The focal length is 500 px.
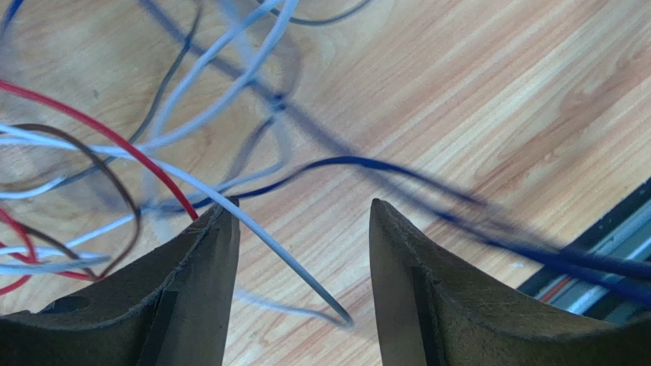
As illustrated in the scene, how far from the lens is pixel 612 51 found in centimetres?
24.3

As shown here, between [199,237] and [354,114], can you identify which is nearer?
[199,237]

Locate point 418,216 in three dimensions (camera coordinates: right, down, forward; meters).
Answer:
(0.042, 0.015, 0.230)

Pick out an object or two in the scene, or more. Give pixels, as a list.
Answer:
- white cable (269,243)

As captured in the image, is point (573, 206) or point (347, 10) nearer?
point (347, 10)

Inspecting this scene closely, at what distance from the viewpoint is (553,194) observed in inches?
10.19

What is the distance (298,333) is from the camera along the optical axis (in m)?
0.23

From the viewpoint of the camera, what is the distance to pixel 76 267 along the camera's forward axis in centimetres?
17.8

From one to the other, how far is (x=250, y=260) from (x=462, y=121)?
4.32 inches

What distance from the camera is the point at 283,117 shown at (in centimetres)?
18.9

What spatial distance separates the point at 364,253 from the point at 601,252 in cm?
15.3

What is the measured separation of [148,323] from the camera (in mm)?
66

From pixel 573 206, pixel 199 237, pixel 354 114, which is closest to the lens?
pixel 199 237

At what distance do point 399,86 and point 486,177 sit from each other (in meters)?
0.07

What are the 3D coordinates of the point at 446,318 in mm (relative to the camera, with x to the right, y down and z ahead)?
(16, 18, 70)

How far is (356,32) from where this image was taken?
0.621ft

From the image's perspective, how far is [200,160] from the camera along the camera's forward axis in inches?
7.17

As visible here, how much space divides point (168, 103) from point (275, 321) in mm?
104
